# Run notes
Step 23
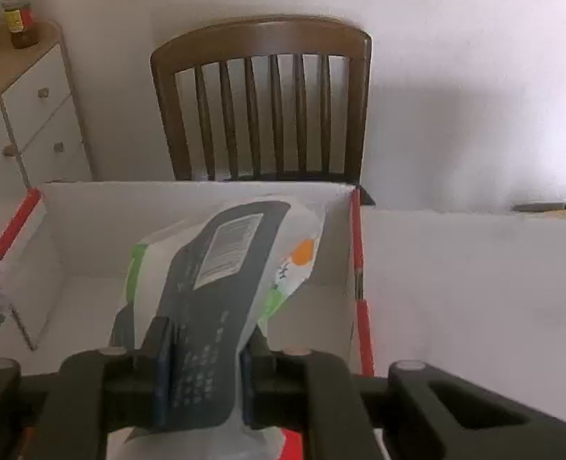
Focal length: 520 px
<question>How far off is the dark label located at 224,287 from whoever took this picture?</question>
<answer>about 12.7cm</answer>
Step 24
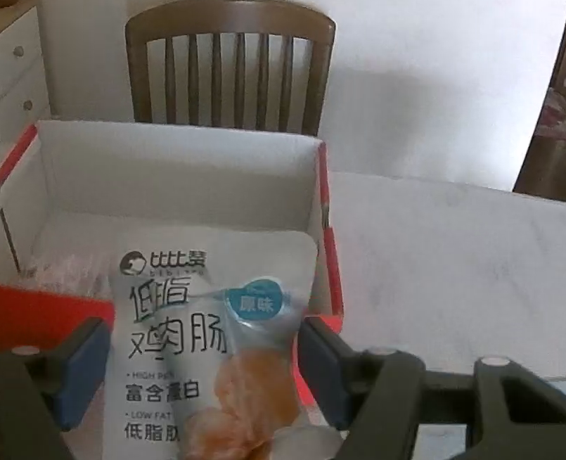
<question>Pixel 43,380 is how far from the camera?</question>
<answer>about 8.8cm</answer>
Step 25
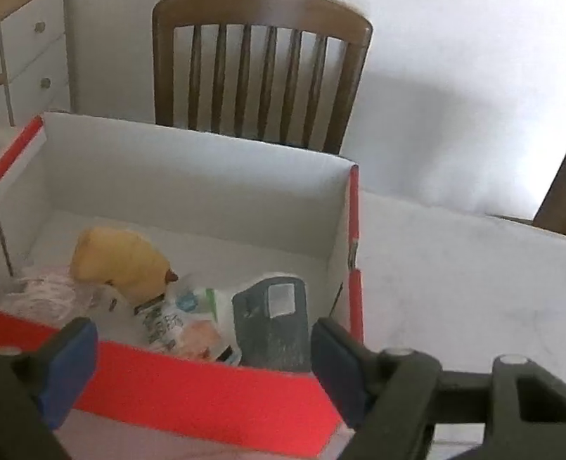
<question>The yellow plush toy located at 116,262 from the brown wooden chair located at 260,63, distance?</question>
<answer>about 84.6cm</answer>
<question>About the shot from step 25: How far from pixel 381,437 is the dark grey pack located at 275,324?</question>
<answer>about 28.8cm</answer>
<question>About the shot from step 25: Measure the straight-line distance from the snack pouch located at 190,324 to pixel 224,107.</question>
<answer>about 85.6cm</answer>
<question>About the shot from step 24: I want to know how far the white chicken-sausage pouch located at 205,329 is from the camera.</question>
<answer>about 14.4cm</answer>
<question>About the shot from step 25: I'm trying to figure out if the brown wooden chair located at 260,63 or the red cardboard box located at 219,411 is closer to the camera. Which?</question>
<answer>the red cardboard box</answer>
